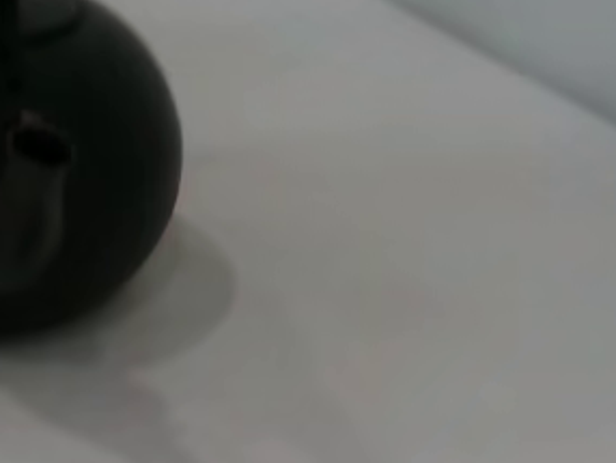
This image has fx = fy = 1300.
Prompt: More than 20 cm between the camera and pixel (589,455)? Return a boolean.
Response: True

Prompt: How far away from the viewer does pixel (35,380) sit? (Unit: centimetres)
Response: About 34.6 cm from the camera.

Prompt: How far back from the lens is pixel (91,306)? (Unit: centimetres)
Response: The camera is 36.4 cm from pixel (91,306).

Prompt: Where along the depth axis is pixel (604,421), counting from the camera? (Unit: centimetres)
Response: About 35.8 cm from the camera.

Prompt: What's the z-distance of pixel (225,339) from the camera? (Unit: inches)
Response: 14.8 in or so.

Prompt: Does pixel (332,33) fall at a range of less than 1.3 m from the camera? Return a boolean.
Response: True

